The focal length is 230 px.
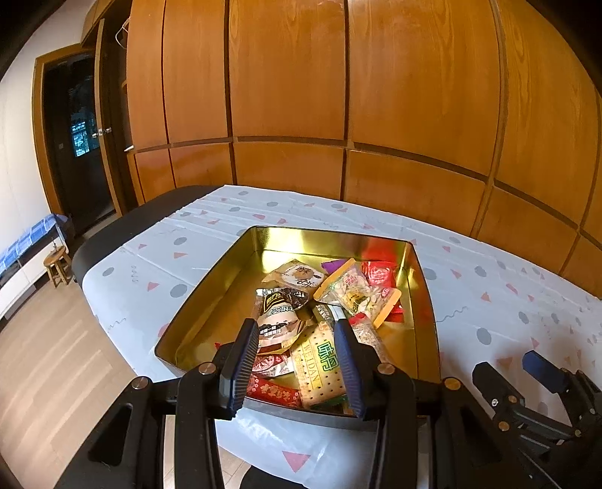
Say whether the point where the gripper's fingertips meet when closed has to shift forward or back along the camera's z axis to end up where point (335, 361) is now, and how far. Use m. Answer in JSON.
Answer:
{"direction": "forward", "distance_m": 0.071}

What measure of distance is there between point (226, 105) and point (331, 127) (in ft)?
1.182

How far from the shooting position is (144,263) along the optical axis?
397 mm

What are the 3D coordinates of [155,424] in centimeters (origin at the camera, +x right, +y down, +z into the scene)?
(-4.6, 5.3, 5.1)

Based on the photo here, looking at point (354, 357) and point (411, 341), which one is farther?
point (411, 341)

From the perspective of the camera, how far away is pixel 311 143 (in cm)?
57.0

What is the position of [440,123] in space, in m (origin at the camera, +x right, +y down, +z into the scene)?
(0.330, -0.320, 0.384)

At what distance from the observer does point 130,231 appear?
51.3 centimetres

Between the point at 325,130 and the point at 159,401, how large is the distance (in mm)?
625

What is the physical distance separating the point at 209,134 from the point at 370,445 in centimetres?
89.9

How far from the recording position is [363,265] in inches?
14.10

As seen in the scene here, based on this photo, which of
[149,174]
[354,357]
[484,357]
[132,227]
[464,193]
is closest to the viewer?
[354,357]

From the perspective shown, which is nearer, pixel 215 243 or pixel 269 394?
pixel 269 394

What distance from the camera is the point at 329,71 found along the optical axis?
1.392 ft

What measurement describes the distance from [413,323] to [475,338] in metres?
0.106

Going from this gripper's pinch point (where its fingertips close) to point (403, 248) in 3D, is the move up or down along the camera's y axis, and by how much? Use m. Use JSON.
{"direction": "up", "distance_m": 0.057}

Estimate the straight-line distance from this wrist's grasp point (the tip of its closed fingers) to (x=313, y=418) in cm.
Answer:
10.2

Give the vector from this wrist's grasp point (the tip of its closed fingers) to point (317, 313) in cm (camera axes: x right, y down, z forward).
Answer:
(2.7, 2.8, 15.2)

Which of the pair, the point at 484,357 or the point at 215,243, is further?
the point at 215,243

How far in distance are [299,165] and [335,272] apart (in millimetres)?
434

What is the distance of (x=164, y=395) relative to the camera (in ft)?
0.208

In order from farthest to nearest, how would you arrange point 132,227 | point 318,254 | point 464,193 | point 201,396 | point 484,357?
point 132,227
point 464,193
point 318,254
point 484,357
point 201,396

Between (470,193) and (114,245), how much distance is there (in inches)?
35.60

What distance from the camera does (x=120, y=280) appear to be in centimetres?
35.2

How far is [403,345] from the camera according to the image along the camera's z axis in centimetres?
24.8

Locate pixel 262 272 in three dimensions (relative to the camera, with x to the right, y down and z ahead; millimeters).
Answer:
(-54, 16, 373)

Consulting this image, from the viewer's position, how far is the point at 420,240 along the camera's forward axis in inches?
17.32
